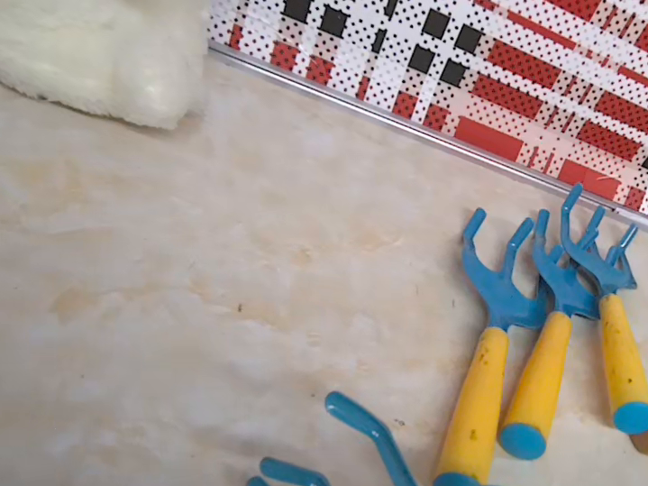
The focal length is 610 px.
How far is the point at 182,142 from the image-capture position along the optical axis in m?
0.42

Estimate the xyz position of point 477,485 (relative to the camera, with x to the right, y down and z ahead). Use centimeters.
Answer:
(7.1, 10.5, 27.1)

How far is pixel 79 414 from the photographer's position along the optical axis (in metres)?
0.28

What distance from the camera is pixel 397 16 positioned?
520 millimetres

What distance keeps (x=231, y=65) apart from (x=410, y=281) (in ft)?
0.72

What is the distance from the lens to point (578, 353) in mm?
381

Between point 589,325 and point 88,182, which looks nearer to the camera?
point 88,182

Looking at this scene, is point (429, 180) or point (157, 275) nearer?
point (157, 275)

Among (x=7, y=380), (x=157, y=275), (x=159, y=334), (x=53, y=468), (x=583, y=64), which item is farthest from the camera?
(x=583, y=64)

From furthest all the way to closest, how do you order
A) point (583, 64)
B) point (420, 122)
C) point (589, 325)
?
point (420, 122) → point (583, 64) → point (589, 325)

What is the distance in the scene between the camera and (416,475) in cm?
29.4

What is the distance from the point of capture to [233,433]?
290 millimetres

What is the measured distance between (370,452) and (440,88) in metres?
0.35

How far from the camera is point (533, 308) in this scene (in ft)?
1.28

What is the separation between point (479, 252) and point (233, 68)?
0.733ft

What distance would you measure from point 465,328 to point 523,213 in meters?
0.15

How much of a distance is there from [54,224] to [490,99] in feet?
1.20

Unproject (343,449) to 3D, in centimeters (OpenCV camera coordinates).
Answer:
(1.2, 9.2, 29.6)

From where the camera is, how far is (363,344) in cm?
34.2

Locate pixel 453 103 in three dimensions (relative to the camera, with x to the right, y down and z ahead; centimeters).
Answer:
(12.3, -12.3, 55.9)

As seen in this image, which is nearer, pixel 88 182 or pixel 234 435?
pixel 234 435

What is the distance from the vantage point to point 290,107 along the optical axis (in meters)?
0.48

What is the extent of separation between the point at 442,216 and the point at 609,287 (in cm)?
13.4
